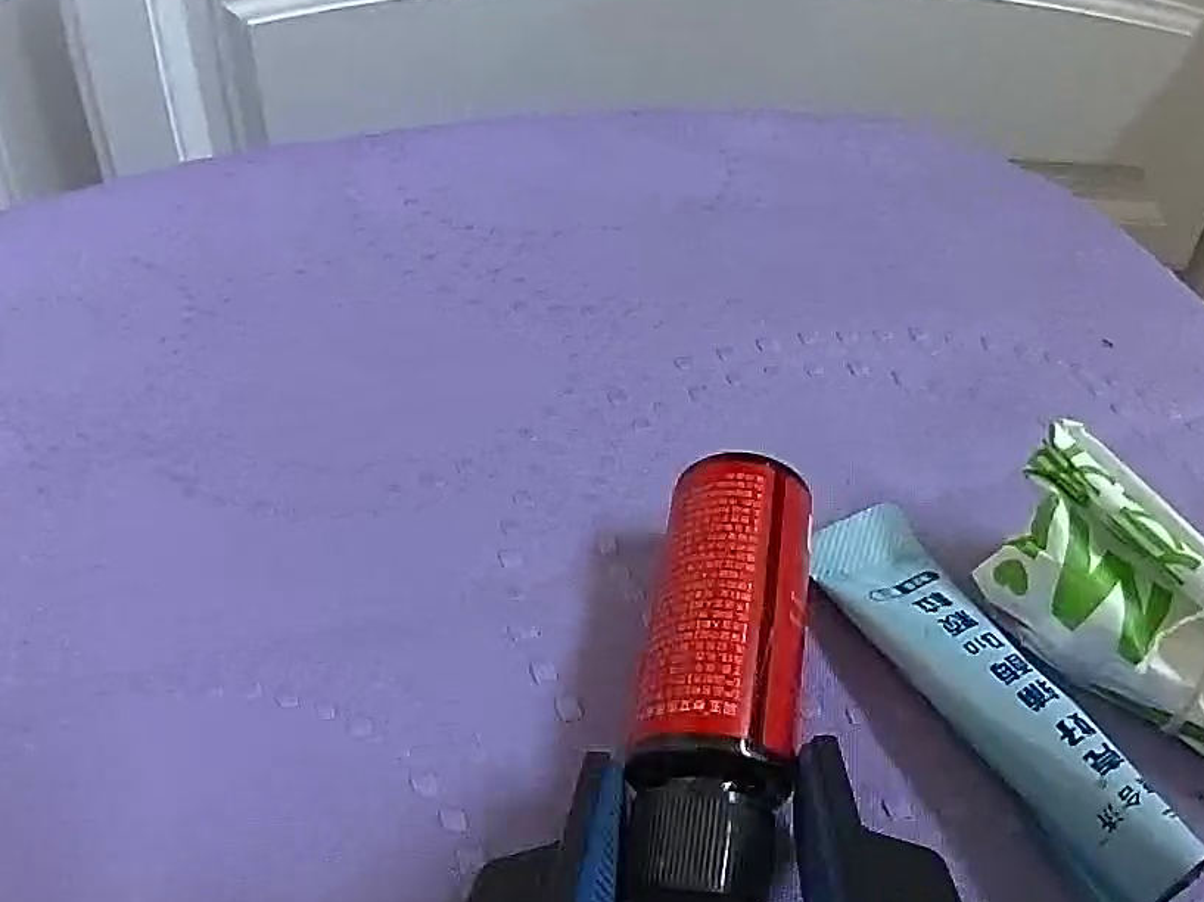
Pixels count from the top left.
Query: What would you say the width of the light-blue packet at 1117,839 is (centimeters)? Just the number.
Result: 1.5
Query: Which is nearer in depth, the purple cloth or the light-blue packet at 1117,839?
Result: light-blue packet
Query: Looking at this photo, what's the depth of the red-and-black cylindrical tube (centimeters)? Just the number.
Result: 11.7
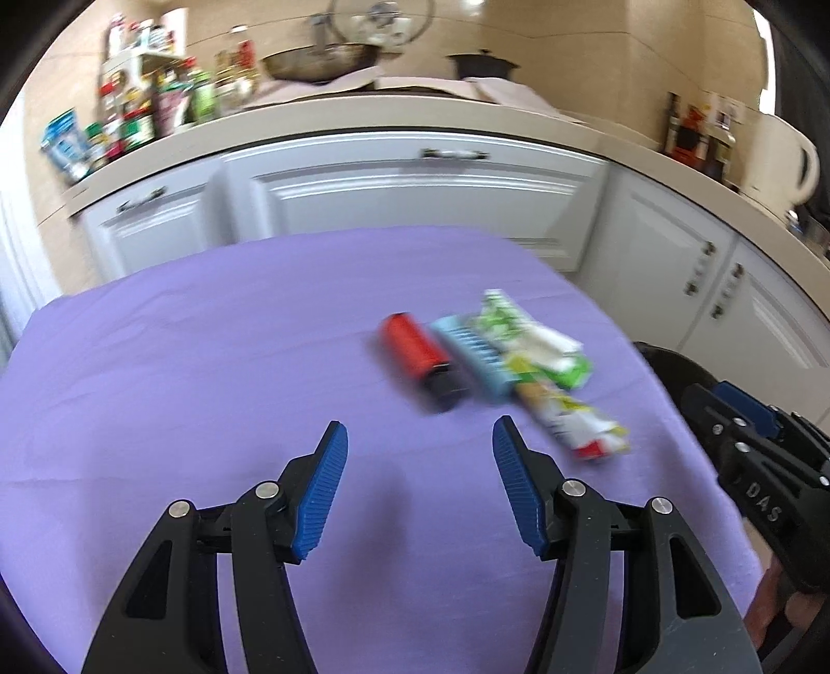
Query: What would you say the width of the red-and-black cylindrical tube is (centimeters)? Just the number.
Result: 2.6
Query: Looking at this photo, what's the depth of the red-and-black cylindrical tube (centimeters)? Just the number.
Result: 18.9
